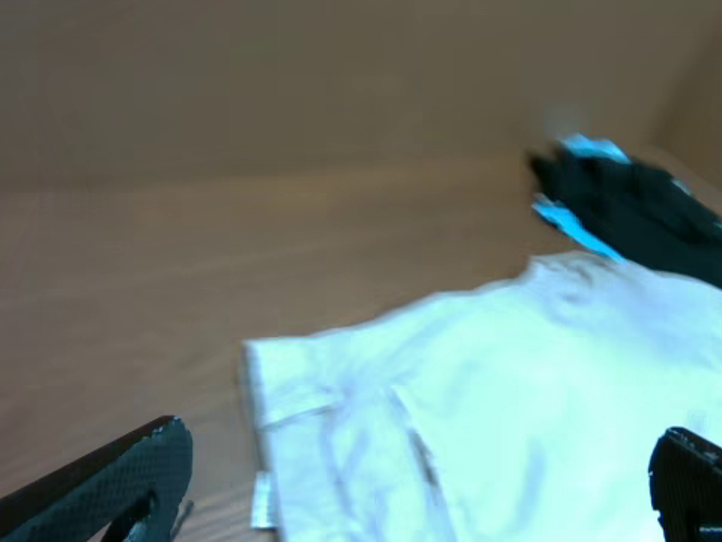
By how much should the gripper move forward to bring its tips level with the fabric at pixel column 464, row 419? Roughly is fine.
23 cm
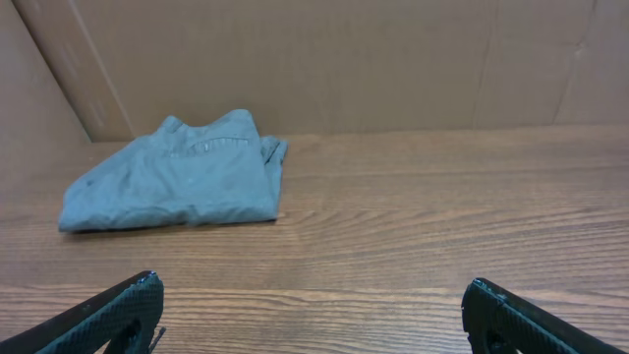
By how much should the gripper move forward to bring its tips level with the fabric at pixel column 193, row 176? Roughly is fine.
32 cm
